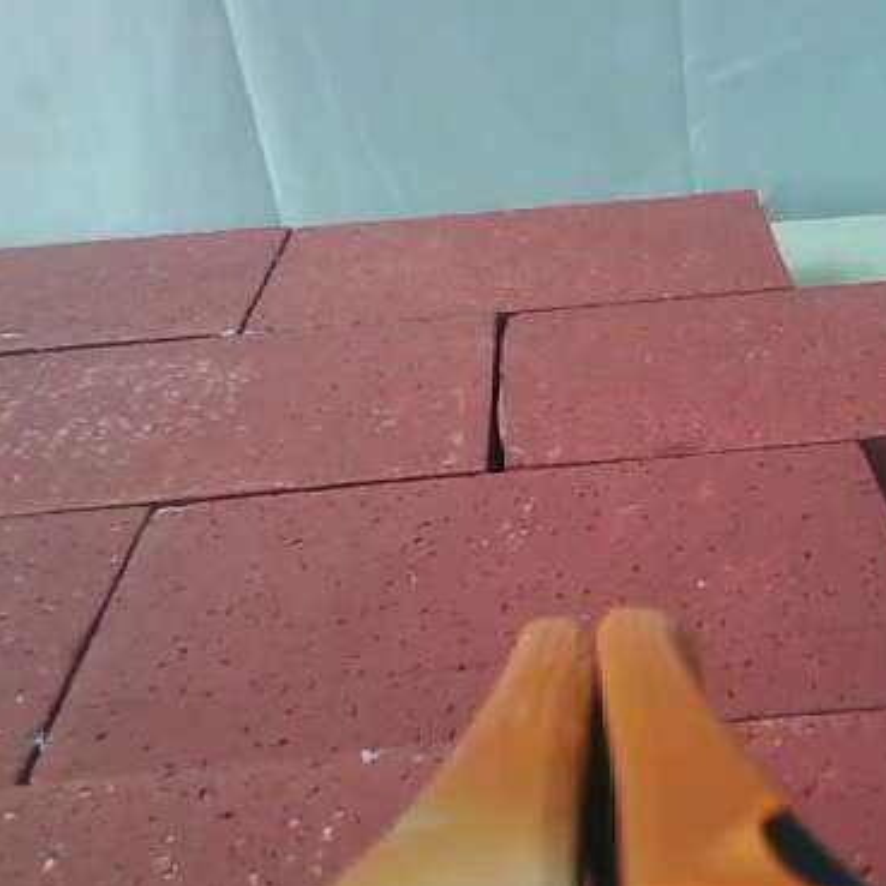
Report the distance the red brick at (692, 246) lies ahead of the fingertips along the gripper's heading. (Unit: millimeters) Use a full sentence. Along where the gripper points, the separation between its tips and the red brick at (692, 246) is 435 mm.
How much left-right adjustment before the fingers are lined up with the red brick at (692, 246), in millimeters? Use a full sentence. The lateral move that lines the hand up with the red brick at (692, 246) is 46 mm right.
